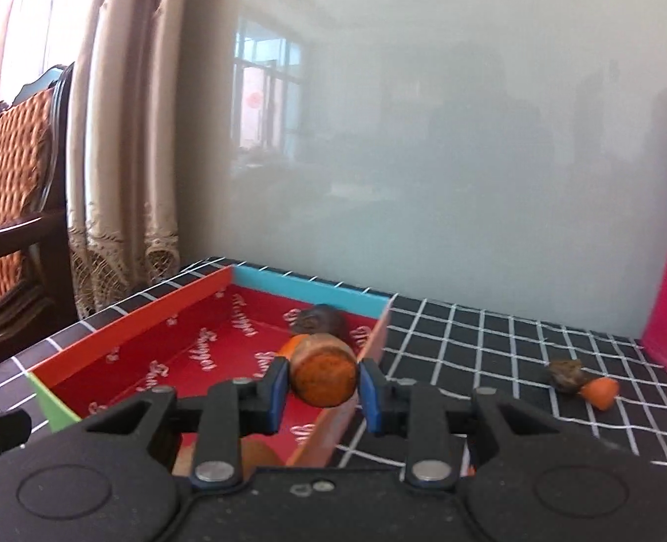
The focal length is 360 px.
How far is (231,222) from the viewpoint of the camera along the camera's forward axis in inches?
24.25

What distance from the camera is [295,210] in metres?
0.566

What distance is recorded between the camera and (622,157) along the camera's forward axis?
14.49 inches

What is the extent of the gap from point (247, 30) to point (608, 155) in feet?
1.917

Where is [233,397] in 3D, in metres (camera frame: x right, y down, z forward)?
(-0.025, 0.031, 0.085)

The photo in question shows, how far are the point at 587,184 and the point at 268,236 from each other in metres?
0.493

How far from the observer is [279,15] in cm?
48.5

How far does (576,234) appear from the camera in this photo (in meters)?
0.421

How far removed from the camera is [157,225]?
571 millimetres

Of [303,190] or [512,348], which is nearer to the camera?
[512,348]

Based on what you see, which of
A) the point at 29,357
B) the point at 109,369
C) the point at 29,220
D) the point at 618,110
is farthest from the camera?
the point at 29,220

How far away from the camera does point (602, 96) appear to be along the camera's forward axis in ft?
1.169

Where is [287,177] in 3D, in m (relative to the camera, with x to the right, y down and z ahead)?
(-0.071, -0.146, 0.556)

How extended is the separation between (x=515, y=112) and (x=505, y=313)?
0.269m

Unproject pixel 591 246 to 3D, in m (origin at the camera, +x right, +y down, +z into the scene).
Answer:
(0.355, -0.036, 0.416)

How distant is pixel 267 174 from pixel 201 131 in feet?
0.519

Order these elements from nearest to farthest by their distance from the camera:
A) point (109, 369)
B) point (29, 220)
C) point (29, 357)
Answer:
point (109, 369) → point (29, 357) → point (29, 220)

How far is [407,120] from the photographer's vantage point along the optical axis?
47.0 cm

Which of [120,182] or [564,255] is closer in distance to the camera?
[564,255]

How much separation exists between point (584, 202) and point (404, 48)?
12.80 inches

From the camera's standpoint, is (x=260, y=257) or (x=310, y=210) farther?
(x=260, y=257)

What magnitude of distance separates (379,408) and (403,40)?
0.507m

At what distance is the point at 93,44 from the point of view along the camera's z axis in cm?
43.0
